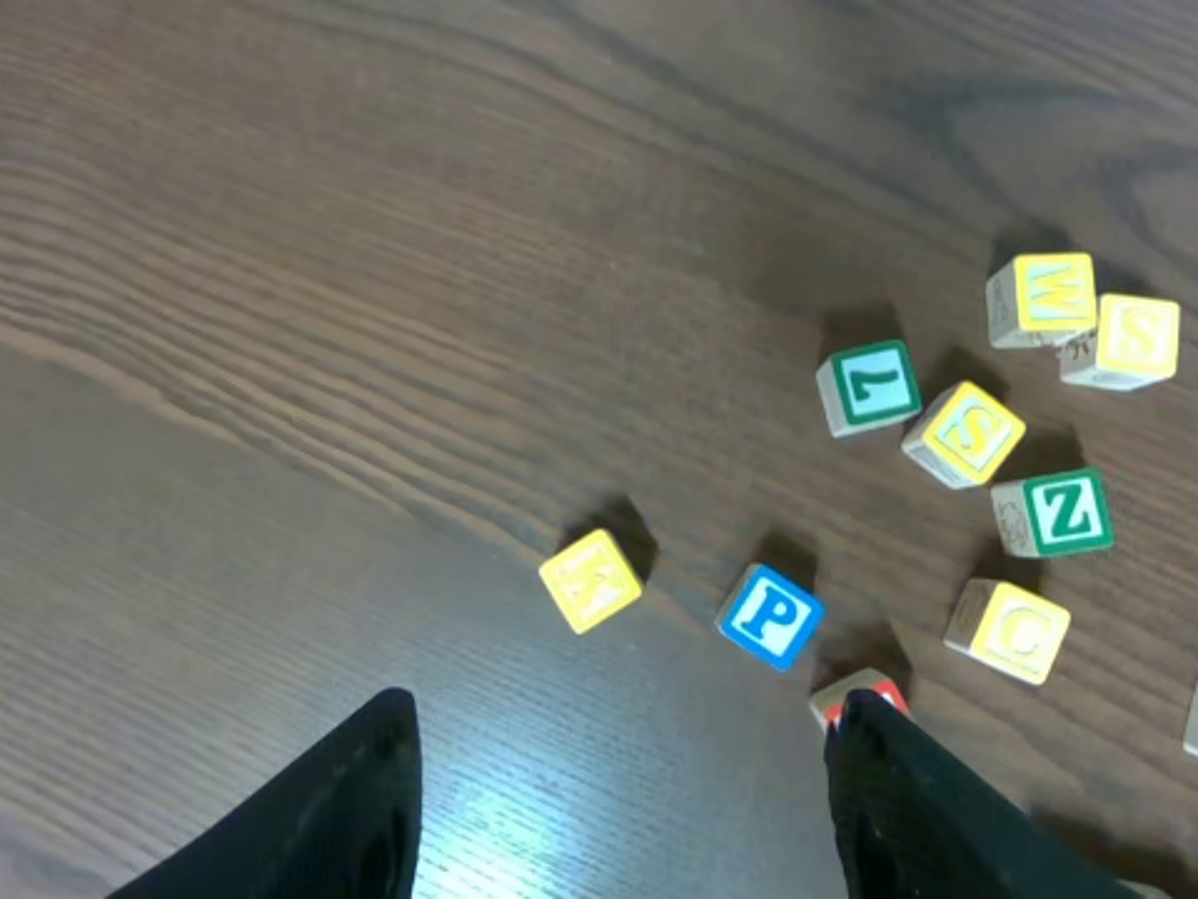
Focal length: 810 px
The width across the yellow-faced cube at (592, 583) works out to 31 mm.
